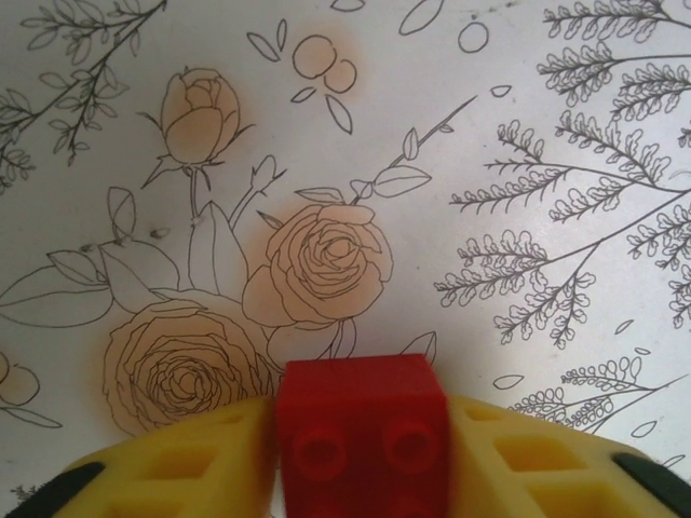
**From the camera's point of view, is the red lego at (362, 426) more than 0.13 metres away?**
nope

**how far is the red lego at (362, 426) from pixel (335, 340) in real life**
around 0.022 metres

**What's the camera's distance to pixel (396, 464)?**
around 0.075 metres

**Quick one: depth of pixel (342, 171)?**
around 0.087 metres

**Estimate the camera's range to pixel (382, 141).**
around 0.087 metres

